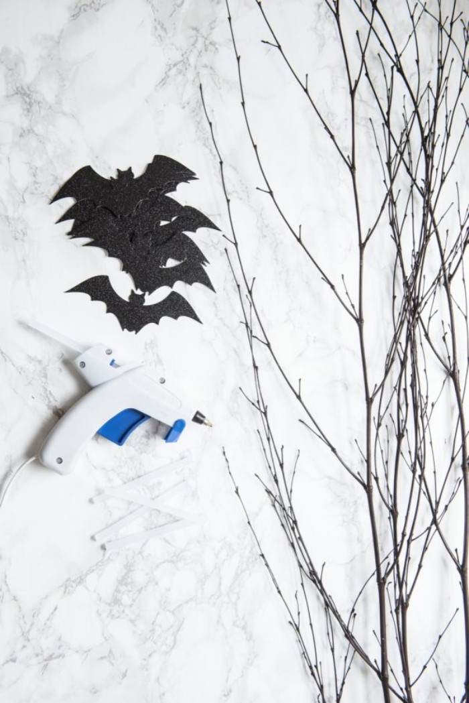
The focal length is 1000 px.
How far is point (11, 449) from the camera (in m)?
0.84
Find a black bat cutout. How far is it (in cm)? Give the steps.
Pixel: (151, 243)
Endpoints: (74, 224), (205, 259)
Span in pixels = sqrt((205 - 74)^2 + (259 - 224)^2) = 136 px
Physical span ≈ 12.0 cm
Distance = focal length * physical span / span in pixels = 1000 * 12.0 / 136 = 88.2 cm
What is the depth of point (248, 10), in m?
0.94
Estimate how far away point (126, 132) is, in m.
0.88
